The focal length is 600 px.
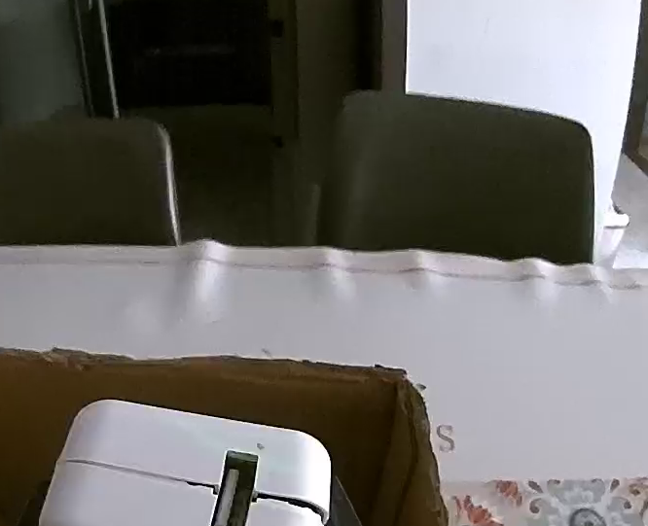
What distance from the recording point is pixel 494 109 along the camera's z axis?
0.76 meters

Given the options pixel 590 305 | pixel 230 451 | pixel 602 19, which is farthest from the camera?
pixel 602 19

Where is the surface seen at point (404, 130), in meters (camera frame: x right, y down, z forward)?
(0.108, -0.171, 0.766)

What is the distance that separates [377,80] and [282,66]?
288 mm

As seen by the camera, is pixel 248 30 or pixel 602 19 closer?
pixel 602 19

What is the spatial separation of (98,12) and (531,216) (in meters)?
1.12

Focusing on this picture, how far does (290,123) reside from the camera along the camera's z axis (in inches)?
64.13

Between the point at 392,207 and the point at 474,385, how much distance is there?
1.189ft

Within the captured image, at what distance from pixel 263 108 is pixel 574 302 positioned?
4.080 ft

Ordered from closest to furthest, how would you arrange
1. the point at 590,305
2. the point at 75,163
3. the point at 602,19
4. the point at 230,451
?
the point at 230,451, the point at 590,305, the point at 75,163, the point at 602,19

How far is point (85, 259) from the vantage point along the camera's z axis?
0.59 metres

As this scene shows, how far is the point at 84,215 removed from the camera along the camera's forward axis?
64.4 cm

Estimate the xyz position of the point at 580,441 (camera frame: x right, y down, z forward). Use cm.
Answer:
(19.9, 12.5, 41.0)

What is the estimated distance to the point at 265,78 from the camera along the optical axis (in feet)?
5.26

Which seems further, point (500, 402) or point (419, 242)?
point (419, 242)

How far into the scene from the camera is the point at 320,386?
24.2cm

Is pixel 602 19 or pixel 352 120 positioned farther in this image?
pixel 602 19

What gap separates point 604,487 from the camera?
1.227 feet

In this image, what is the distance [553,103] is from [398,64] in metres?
0.40

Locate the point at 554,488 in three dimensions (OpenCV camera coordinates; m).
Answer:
(0.166, 0.146, 0.373)

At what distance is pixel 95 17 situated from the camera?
1316 millimetres

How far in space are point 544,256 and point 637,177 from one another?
2.70m

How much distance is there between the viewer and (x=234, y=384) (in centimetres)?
24.1
